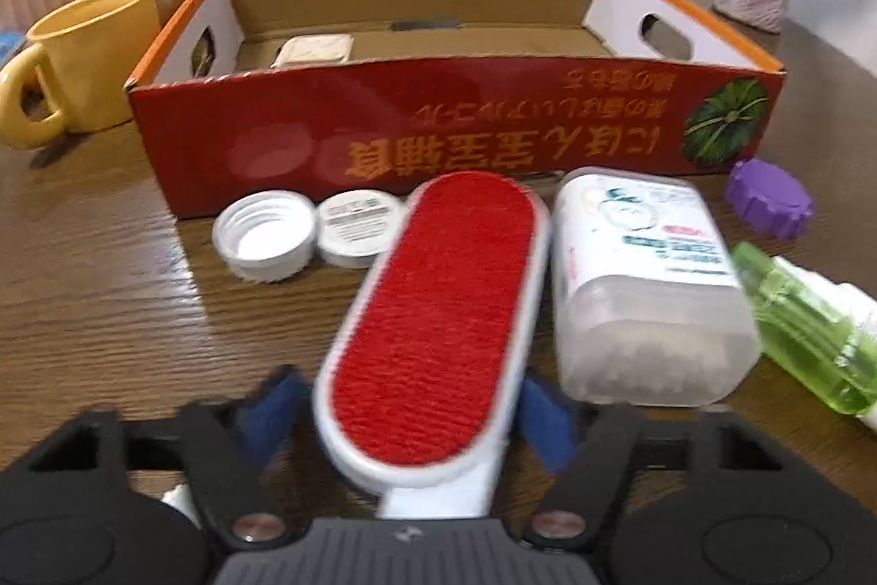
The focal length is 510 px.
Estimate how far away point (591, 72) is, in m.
0.200
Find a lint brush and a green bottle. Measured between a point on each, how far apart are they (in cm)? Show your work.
Lint brush: pixel (440, 323), depth ≈ 15.0 cm
Green bottle: pixel (818, 343), depth ≈ 14.4 cm
Difference across the image ≈ 14.3 cm
Depth difference = 15.0 - 14.4 = 0.6 cm
Straight-line distance = √(difference across the image² + depth difference²) = √(14.3² + 0.6²) = 14.3 cm
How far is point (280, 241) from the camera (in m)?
0.197
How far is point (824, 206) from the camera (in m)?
0.246
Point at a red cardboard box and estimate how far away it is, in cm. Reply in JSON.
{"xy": [482, 137], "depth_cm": 21.8}
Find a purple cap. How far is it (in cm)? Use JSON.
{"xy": [770, 199], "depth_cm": 21.9}
